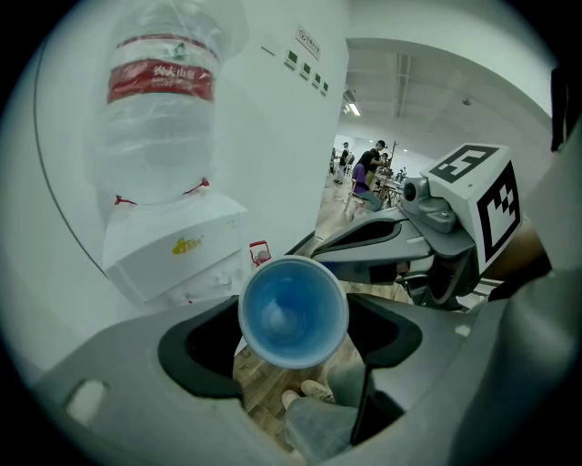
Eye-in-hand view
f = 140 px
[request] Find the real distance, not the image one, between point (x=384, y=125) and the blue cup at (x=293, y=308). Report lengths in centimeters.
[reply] 646.5 centimeters
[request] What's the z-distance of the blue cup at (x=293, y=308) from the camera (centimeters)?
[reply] 11.2 centimeters
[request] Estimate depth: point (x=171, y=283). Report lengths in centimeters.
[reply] 19.6 centimeters
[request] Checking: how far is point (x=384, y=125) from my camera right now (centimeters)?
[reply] 384.4 centimeters
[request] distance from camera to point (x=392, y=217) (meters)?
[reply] 0.119 meters
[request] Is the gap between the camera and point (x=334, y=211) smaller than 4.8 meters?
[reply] yes
